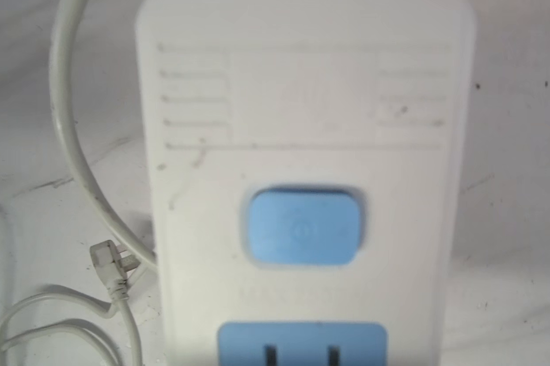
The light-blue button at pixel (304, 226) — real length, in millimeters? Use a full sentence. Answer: In the real world, the longest dimension of the light-blue button at pixel (304, 226) is about 22 mm.
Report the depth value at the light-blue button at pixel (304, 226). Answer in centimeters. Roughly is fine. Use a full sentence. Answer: In camera coordinates, the light-blue button at pixel (304, 226) has a depth of 6 cm.
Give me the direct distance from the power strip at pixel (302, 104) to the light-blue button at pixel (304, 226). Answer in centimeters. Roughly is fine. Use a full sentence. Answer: The segment joining the power strip at pixel (302, 104) and the light-blue button at pixel (304, 226) has a length of 2 cm.
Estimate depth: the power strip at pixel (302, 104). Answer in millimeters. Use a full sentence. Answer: In camera coordinates, the power strip at pixel (302, 104) has a depth of 54 mm.
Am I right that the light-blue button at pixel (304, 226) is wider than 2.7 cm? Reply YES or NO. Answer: NO.
